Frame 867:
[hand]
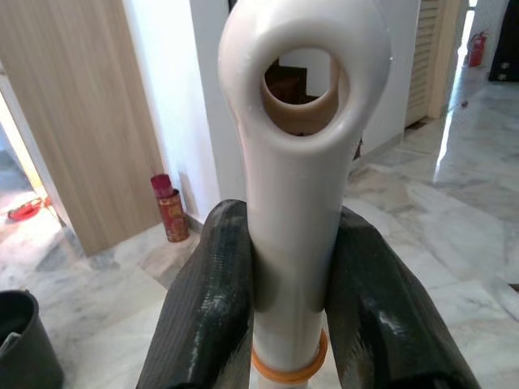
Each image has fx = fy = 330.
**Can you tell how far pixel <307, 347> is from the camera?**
The range from the camera to pixel <307, 347> is 9.6cm.

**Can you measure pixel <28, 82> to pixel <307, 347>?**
Between pixel <28, 82> and pixel <307, 347>, the distance is 135.5cm.

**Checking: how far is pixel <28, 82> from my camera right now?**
The distance from the camera to pixel <28, 82> is 110.7cm.

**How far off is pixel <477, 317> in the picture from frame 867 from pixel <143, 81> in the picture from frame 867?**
Going straight from pixel <143, 81> in the picture from frame 867 to pixel <477, 317> in the picture from frame 867 covers 147.5cm.

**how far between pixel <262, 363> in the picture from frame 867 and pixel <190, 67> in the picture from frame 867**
The vector from pixel <262, 363> in the picture from frame 867 to pixel <190, 67> in the picture from frame 867 has a length of 111.7cm.

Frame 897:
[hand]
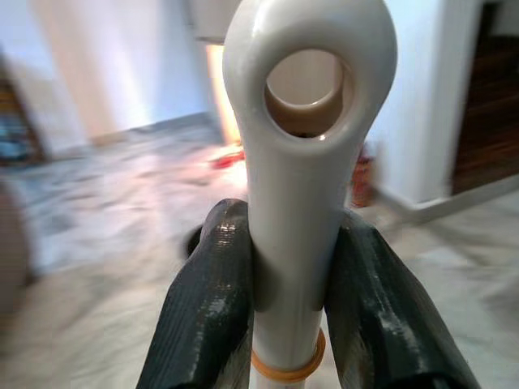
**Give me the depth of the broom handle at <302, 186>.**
From the viewpoint of this photo, the broom handle at <302, 186> is 6.2cm away.

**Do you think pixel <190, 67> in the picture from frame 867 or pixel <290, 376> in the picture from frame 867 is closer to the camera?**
Measured from the camera, the closer of pixel <190, 67> in the picture from frame 867 and pixel <290, 376> in the picture from frame 867 is pixel <290, 376> in the picture from frame 867.

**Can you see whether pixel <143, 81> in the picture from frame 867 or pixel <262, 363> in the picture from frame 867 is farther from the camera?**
Out of pixel <143, 81> in the picture from frame 867 and pixel <262, 363> in the picture from frame 867, the one further from the camera is pixel <143, 81> in the picture from frame 867.

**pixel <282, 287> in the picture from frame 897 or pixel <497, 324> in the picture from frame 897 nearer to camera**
From the camera's viewpoint, the closer of pixel <282, 287> in the picture from frame 897 and pixel <497, 324> in the picture from frame 897 is pixel <282, 287> in the picture from frame 897.

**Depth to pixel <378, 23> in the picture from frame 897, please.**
Pixel <378, 23> in the picture from frame 897 sits 7.2cm from the camera.

